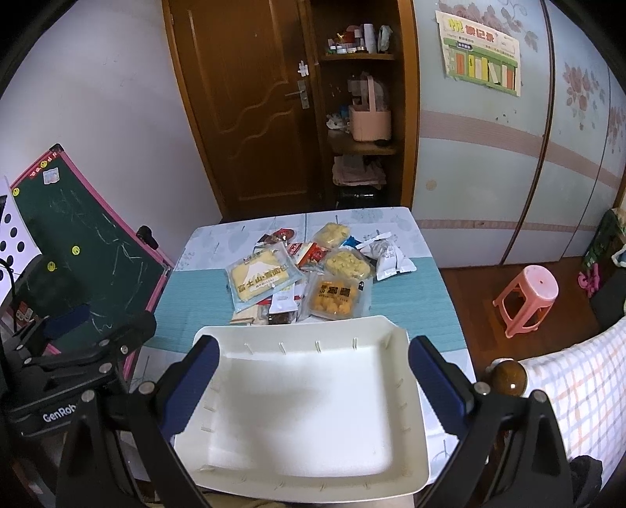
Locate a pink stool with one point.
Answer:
[526, 297]

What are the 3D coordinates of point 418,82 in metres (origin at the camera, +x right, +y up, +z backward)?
(0.375, 0.665, -0.595)

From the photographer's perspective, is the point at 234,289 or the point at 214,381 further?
the point at 234,289

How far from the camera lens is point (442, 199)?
0.97m

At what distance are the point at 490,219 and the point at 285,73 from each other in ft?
4.71

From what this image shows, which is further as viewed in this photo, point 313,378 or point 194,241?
point 194,241

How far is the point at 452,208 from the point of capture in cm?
99.6

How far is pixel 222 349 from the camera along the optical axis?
38.6 cm

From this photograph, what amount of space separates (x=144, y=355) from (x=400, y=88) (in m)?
1.13

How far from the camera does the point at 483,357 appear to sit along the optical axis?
2.924 ft

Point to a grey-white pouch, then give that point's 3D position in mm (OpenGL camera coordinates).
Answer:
(389, 256), at (146, 24, -442)

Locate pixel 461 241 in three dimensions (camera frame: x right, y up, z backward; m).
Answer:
(0.822, 0.153, -1.138)

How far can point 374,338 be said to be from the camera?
365mm

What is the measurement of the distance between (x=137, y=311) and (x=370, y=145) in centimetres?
112.1

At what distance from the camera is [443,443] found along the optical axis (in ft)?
0.80

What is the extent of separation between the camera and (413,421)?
0.786 ft

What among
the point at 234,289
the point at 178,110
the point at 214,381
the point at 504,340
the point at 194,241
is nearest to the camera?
the point at 214,381

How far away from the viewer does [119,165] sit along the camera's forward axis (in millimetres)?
768

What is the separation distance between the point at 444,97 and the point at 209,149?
1.49 m
